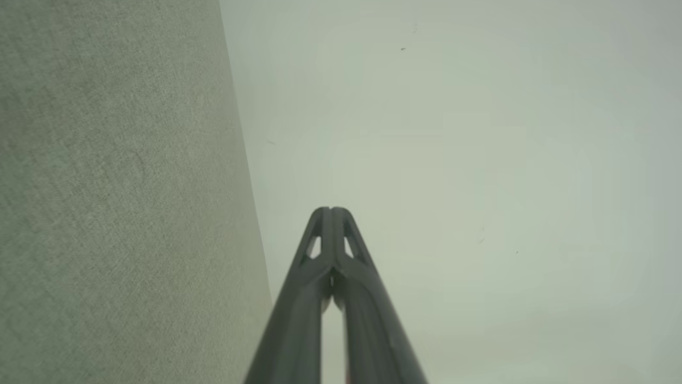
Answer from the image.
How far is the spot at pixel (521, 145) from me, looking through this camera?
54.3 centimetres.
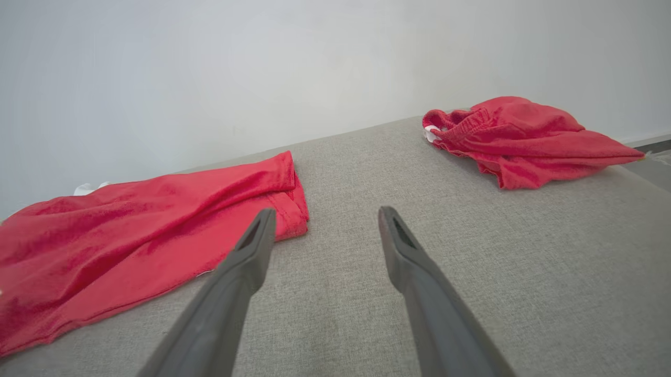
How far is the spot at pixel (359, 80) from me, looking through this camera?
57.7 centimetres.
